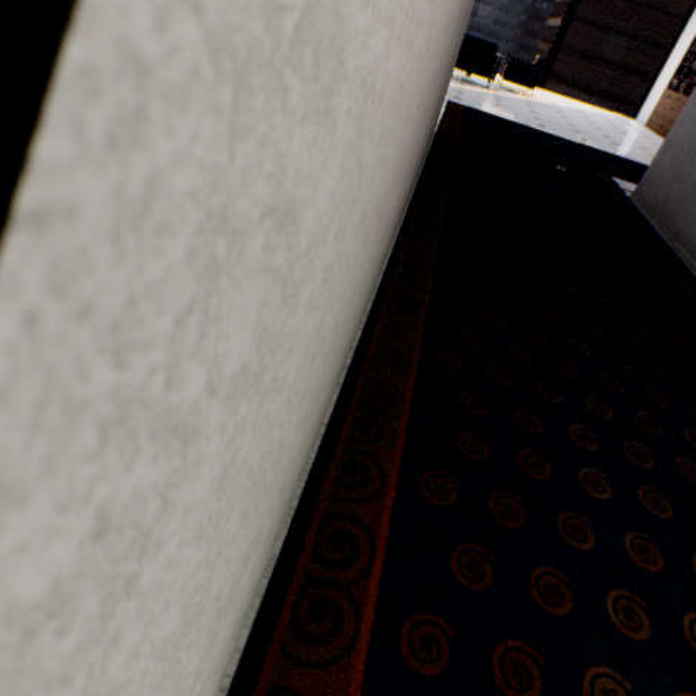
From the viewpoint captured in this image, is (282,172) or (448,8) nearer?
(282,172)

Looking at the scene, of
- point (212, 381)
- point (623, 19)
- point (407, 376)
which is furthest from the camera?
point (623, 19)

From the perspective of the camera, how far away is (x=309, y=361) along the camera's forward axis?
26.1 inches

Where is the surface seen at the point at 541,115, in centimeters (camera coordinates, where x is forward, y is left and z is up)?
(909, -376, 450)

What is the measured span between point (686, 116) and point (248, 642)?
18.8ft

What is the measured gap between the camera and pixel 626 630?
1.13 m

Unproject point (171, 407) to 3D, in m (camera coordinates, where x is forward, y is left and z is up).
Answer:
(0.22, 0.08, -0.03)

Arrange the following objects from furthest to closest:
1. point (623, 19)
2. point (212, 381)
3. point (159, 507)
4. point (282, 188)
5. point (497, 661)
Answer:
point (623, 19) → point (497, 661) → point (282, 188) → point (212, 381) → point (159, 507)

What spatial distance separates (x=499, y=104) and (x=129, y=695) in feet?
33.2

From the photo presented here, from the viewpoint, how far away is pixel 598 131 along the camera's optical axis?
937 centimetres

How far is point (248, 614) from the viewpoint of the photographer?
953 mm

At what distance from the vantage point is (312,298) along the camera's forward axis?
52 cm

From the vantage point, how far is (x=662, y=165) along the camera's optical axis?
15.2ft

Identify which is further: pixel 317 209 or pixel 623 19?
pixel 623 19

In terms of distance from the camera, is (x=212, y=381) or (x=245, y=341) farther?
(x=245, y=341)

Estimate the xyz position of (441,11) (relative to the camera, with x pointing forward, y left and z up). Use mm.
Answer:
(1038, -204, 727)

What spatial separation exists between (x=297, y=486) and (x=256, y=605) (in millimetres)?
296

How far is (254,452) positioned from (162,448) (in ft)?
0.81

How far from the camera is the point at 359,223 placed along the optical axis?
0.75 m

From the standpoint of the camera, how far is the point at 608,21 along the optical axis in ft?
183

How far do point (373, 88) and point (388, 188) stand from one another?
2.06ft

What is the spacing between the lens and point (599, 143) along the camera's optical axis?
809 centimetres

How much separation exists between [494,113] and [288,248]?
860cm
